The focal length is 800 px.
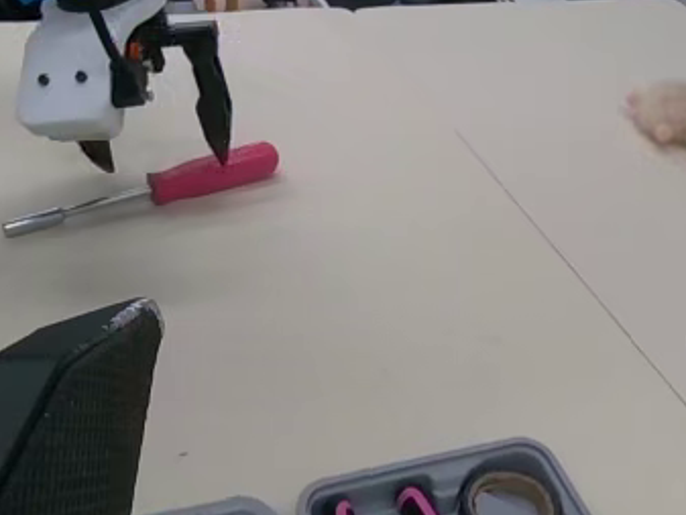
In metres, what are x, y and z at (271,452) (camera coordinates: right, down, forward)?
(-0.032, 0.089, 0.361)

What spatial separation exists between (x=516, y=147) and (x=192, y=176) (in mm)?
252

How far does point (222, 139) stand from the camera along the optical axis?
1.560ft

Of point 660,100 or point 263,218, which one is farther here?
point 660,100

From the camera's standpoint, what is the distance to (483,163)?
583mm

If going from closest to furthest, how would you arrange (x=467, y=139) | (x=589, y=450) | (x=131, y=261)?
1. (x=589, y=450)
2. (x=131, y=261)
3. (x=467, y=139)

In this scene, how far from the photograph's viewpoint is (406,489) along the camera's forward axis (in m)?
0.33

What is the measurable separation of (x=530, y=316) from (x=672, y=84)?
0.970ft

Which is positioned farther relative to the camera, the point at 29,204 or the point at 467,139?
the point at 467,139

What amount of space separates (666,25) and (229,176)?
1.889 feet

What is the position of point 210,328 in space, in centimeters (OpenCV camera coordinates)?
(-6.8, 3.7, 41.8)

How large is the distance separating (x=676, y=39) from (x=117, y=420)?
0.86 m

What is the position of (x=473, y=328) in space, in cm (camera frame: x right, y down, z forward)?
(7.3, 4.0, 44.1)

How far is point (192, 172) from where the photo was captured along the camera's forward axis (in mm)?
500

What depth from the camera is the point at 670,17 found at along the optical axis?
0.87 metres

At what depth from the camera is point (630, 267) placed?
1.649 ft

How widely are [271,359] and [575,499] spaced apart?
161 millimetres

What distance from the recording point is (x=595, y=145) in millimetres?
626

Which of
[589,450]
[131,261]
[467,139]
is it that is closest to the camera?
[589,450]

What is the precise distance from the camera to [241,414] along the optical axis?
377 millimetres

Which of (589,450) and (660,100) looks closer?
(589,450)

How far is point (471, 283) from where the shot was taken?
18.54 inches

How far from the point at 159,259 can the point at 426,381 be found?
0.548 ft
